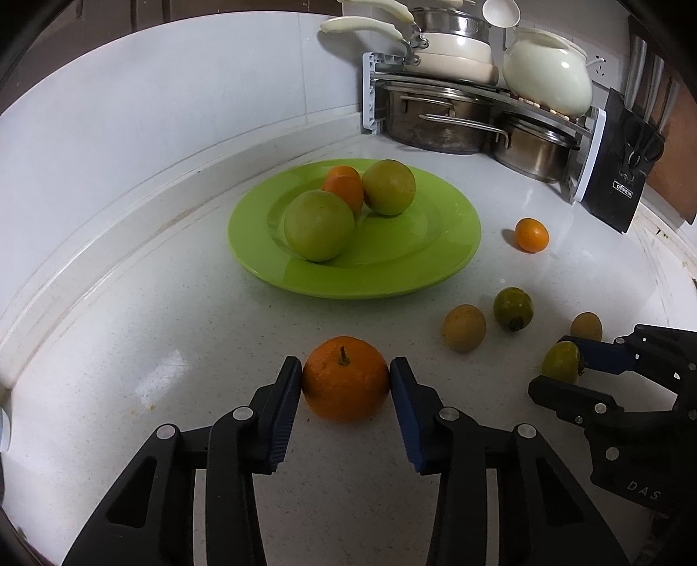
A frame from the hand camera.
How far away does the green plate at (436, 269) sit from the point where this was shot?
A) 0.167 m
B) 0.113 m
A
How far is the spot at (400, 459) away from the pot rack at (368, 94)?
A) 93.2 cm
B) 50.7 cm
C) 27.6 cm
B
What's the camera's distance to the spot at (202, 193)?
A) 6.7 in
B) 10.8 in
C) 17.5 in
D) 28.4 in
B
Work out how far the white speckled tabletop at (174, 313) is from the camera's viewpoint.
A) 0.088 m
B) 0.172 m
B
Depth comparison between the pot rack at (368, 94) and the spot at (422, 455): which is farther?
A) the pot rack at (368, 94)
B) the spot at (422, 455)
A
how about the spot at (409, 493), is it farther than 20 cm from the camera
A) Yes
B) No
B
